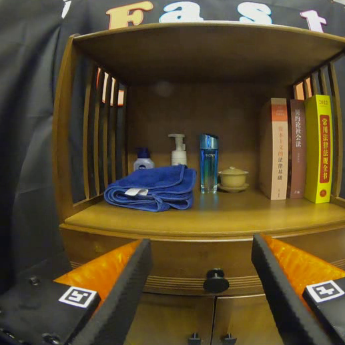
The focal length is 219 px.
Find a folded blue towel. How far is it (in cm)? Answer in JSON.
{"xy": [152, 187], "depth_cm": 44.6}
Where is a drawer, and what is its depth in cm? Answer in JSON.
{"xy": [177, 256], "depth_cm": 30.1}
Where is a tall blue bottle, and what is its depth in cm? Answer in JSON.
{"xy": [208, 164], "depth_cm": 62.7}
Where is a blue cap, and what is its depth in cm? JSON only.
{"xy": [142, 159], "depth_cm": 64.7}
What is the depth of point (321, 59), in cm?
40.7
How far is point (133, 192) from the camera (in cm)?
42.0
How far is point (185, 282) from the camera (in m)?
0.297
